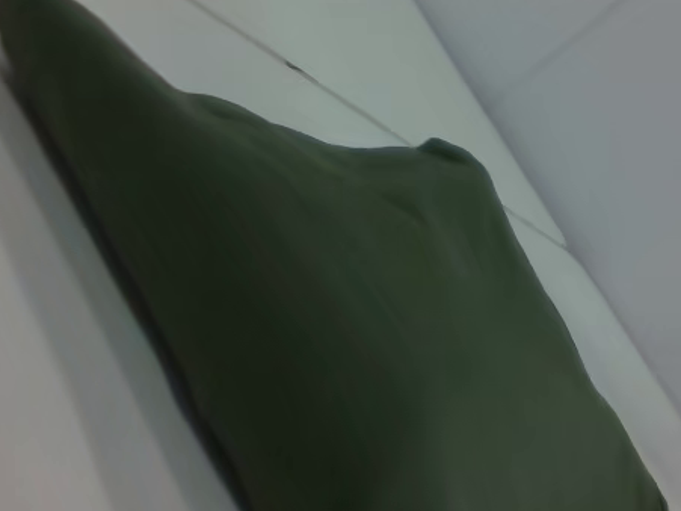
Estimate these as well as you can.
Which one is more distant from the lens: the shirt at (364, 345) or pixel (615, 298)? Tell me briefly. I'd go with pixel (615, 298).
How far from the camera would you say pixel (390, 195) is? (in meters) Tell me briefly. 0.318 m from the camera.
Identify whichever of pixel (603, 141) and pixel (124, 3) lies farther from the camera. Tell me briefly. Pixel (603, 141) is the more distant one.
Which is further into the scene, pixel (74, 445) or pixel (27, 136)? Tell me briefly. It's pixel (27, 136).
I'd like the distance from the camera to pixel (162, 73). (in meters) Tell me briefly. Somewhere near 0.357 m.
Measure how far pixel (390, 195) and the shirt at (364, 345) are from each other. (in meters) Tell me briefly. Looks like 0.100 m.
